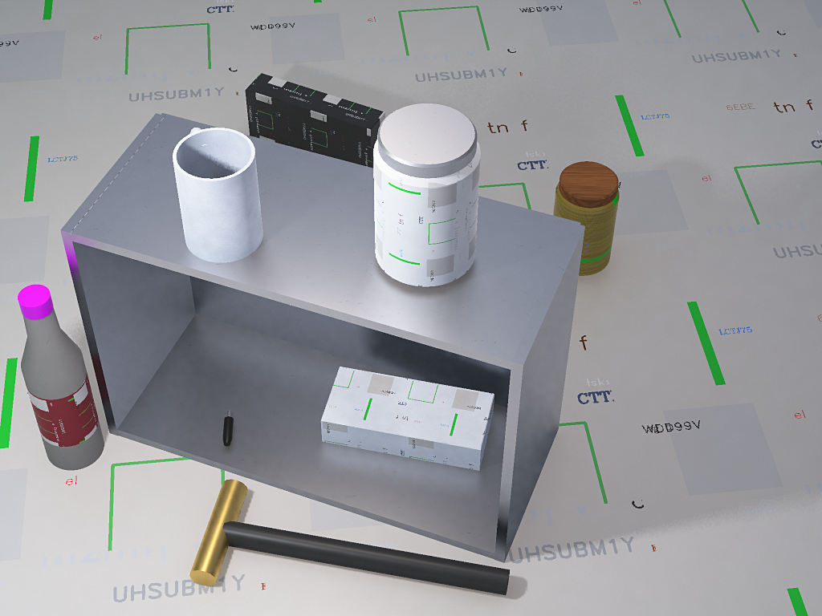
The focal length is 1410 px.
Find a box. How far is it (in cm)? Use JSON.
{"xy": [408, 418], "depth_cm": 145.1}
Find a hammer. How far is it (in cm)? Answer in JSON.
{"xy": [327, 551], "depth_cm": 136.6}
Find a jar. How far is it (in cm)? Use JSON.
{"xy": [591, 207], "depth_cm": 157.6}
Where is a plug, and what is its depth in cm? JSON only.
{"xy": [228, 428], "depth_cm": 147.3}
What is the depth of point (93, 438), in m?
1.447
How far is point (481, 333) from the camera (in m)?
1.194
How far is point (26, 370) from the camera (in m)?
1.363
